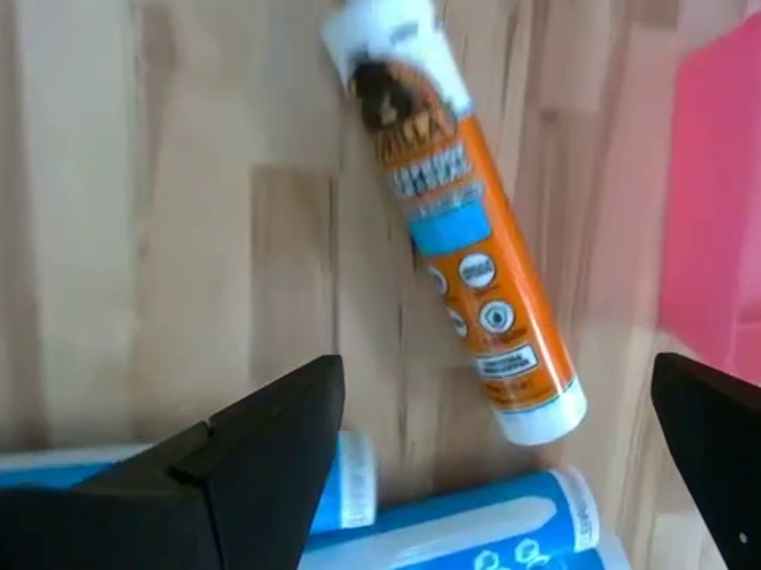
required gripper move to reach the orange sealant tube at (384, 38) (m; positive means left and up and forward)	+0.04, +0.08, +0.13
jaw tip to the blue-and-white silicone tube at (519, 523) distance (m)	0.19
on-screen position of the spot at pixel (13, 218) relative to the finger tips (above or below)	above
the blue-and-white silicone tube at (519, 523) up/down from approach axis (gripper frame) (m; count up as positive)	-0.15
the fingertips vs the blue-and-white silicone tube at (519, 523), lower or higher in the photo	higher
